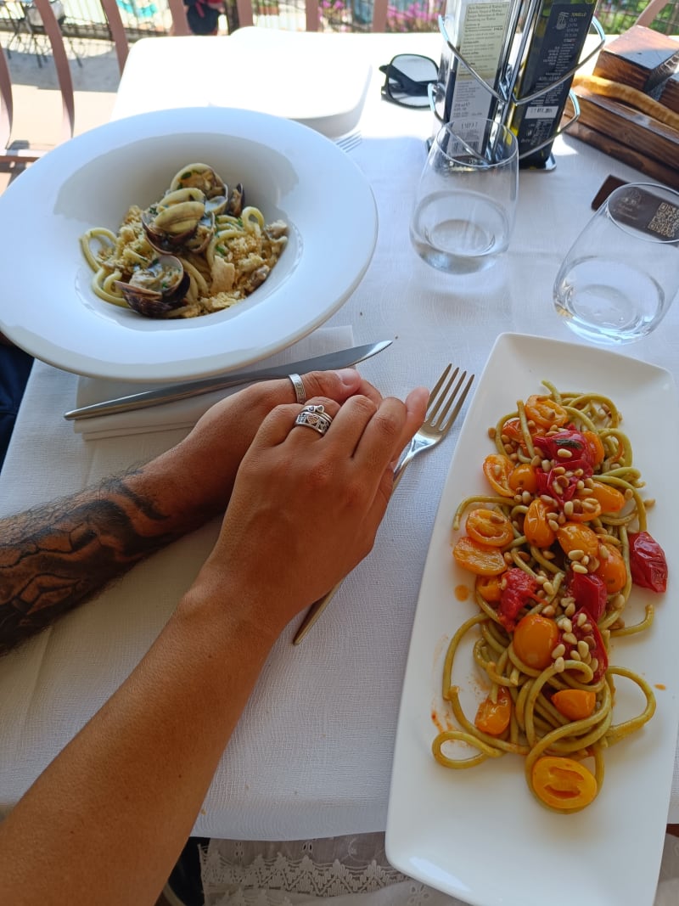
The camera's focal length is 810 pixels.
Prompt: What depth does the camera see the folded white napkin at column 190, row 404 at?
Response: Roughly 524 millimetres.

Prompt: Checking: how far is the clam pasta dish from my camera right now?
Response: Roughly 576 millimetres.

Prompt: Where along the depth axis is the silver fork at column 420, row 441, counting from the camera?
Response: Roughly 515 millimetres.

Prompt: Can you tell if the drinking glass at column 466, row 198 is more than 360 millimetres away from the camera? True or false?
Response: True.

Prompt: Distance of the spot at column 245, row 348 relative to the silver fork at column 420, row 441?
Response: Roughly 124 millimetres.

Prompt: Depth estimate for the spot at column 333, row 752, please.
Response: Roughly 414 millimetres.

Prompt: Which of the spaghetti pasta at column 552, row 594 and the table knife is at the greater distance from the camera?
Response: The table knife.

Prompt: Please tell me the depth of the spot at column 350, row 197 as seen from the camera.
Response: Roughly 582 millimetres.

